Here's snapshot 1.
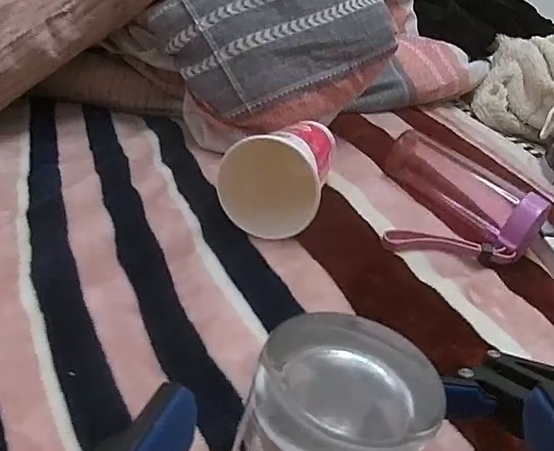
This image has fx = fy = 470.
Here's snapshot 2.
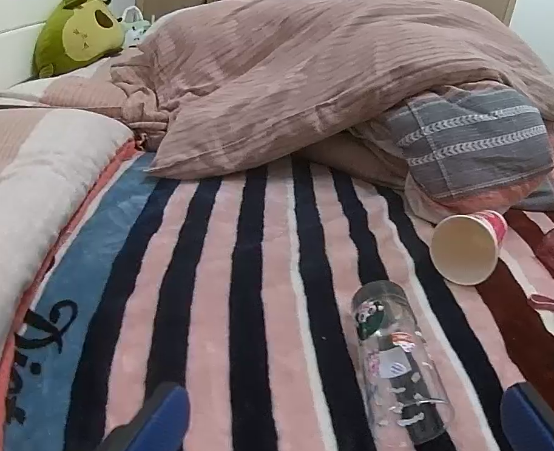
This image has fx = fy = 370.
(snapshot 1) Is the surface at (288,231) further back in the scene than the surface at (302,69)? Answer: nope
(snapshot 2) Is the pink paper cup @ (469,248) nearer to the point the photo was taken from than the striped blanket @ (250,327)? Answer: nope
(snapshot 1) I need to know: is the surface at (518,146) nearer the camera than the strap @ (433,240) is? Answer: nope
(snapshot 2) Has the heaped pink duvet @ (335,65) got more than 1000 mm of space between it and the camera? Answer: nope
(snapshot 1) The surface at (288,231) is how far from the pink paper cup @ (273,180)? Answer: That's roughly 41 mm.
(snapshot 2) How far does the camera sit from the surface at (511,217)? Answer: The camera is 555 mm from the surface at (511,217).
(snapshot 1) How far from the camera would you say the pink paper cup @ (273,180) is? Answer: Maybe 355 mm.
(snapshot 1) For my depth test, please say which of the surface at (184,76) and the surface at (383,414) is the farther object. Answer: The surface at (184,76) is further away.
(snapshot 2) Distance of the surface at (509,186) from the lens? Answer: I'd estimate 466 mm.
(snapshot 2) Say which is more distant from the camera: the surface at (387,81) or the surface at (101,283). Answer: The surface at (387,81).
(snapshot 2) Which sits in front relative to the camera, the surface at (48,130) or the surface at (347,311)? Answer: The surface at (347,311).
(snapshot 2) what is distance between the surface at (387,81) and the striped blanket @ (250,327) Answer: Somewhere around 419 mm.
